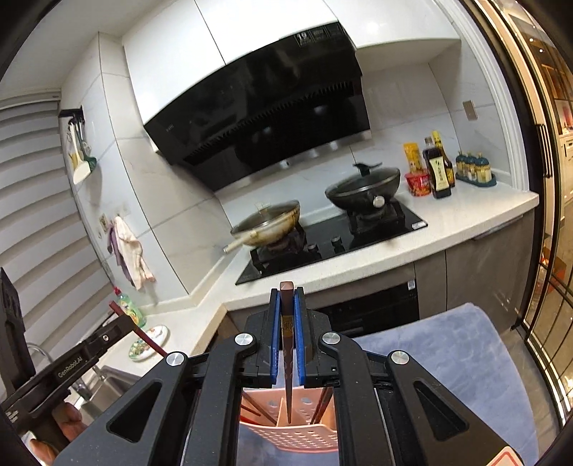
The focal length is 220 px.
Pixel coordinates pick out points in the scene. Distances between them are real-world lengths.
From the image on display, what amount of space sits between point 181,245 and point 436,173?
3.627ft

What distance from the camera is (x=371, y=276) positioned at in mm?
645

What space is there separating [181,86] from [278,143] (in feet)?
1.705

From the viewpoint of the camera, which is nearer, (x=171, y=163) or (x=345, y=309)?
(x=345, y=309)

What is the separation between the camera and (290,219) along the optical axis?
86.6 centimetres

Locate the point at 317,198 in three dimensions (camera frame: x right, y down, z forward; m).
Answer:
(0.155, -0.226, 1.163)

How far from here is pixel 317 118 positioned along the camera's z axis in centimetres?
87.4

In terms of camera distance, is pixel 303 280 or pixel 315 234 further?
pixel 315 234

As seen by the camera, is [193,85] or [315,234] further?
[315,234]

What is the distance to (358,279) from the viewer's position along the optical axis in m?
0.654

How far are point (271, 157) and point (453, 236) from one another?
0.854 metres

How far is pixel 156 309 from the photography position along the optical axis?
87.4 centimetres

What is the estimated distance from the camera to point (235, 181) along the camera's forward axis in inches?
44.13

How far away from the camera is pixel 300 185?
1151 mm

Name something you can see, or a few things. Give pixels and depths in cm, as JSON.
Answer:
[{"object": "blue-grey cloth", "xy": [448, 351], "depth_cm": 30.3}, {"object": "brown chopstick", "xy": [287, 323], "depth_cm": 11.5}]

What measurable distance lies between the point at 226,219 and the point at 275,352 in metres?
1.255

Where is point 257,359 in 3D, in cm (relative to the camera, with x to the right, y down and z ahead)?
(-1.1, 4.3, 7.2)

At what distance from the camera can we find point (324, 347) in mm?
75
